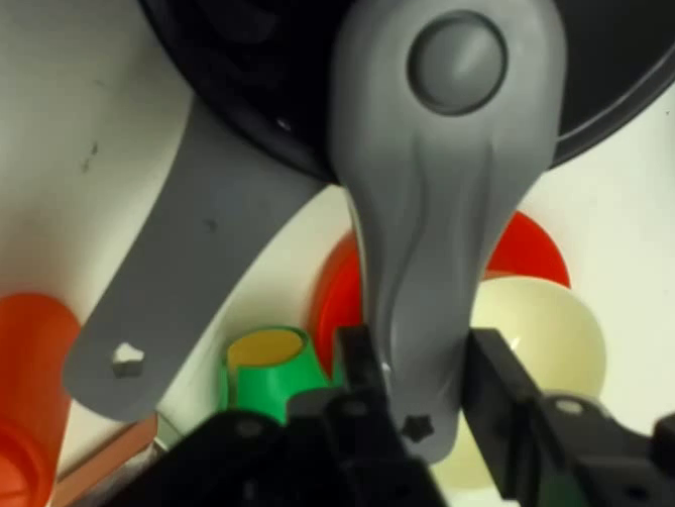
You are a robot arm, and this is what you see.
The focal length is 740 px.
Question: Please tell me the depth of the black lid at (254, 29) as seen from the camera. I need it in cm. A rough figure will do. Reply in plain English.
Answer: I'd say 14cm.

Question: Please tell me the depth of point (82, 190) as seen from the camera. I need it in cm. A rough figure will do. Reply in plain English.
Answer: I'd say 23cm.

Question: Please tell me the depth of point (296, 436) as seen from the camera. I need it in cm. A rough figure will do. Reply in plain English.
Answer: I'd say 13cm.

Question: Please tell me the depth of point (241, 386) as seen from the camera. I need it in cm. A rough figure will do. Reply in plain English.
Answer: I'd say 24cm.

